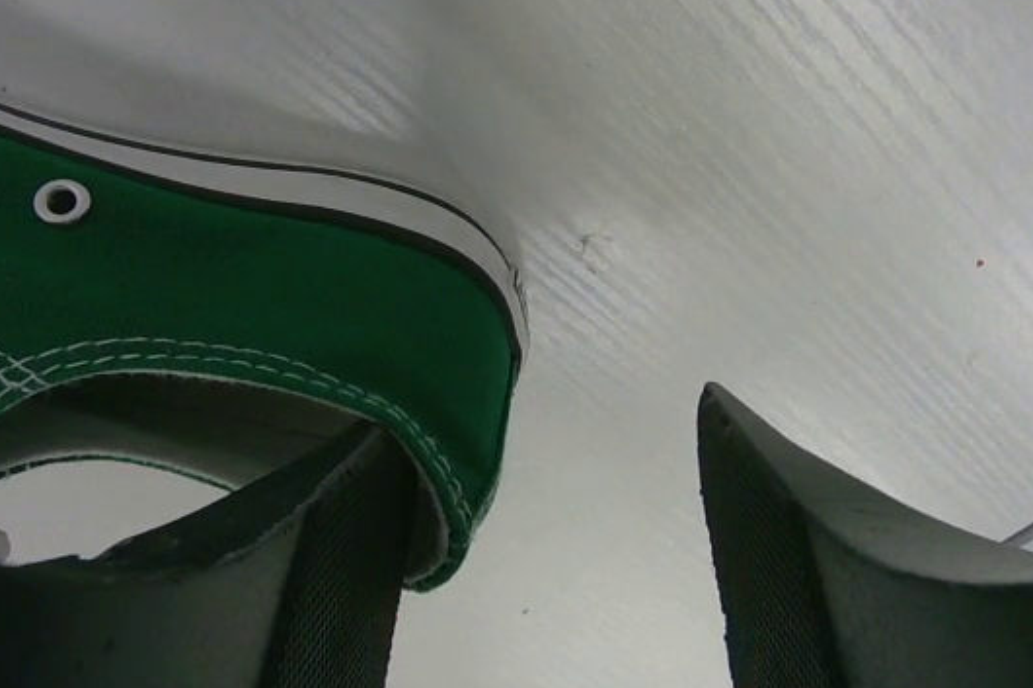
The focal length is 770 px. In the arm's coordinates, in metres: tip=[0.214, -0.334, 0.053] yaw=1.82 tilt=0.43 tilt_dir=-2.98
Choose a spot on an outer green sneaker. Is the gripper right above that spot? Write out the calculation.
Outer green sneaker: at (143, 271)
Where the gripper would land: (548, 304)
Gap right in the image: about -0.072 m
Gap up in the image: about 0.030 m
Image right, in the arm's axes = (cos(yaw), sin(yaw)) = (cos(1.82), sin(1.82)) = (-0.247, 0.969)
Image up, in the arm's axes = (-sin(yaw), cos(yaw)) = (-0.969, -0.247)
Move = gap right * image right + gap up * image up = -0.072 * (-0.247, 0.969) + 0.030 * (-0.969, -0.247) = (-0.011, -0.077) m
Target = tip + move = (0.214, -0.334) + (-0.011, -0.077) = (0.203, -0.411) m
Distance to move = sqrt((-0.011)^2 + (-0.077)^2) = 0.078 m
Lined up (within 0.02 m)? 0.078 >= 0.02, so no
